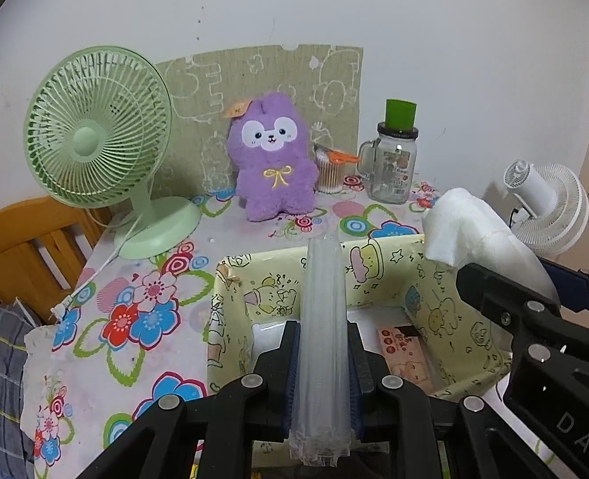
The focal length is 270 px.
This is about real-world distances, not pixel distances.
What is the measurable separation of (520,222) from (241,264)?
0.728m

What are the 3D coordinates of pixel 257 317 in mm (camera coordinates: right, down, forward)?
(-38, 77, 262)

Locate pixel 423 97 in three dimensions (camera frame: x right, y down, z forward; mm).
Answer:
(274, -320, 490)

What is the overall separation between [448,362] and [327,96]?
48.2 centimetres

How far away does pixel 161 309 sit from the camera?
0.306m

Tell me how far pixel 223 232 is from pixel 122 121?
0.238 meters

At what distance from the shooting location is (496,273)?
0.090 metres

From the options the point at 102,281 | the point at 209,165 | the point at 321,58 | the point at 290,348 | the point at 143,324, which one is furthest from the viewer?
the point at 209,165

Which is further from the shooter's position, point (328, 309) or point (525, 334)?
point (328, 309)

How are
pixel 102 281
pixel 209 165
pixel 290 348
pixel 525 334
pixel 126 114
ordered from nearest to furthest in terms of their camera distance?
1. pixel 525 334
2. pixel 290 348
3. pixel 126 114
4. pixel 102 281
5. pixel 209 165

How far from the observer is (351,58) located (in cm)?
43.0

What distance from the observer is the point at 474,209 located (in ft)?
0.363

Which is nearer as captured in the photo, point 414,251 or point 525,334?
point 525,334

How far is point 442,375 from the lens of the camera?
197 millimetres

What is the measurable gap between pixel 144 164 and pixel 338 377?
337 mm

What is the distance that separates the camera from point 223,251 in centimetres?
38.9

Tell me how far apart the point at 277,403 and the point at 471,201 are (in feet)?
0.407

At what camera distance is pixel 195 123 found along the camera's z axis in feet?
1.506

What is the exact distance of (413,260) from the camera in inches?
9.80

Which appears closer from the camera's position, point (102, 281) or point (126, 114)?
point (126, 114)

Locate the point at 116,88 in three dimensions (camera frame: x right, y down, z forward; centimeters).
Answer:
(-20.1, -17.1, 22.0)

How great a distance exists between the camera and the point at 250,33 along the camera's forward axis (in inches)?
14.79

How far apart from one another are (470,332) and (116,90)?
414 millimetres
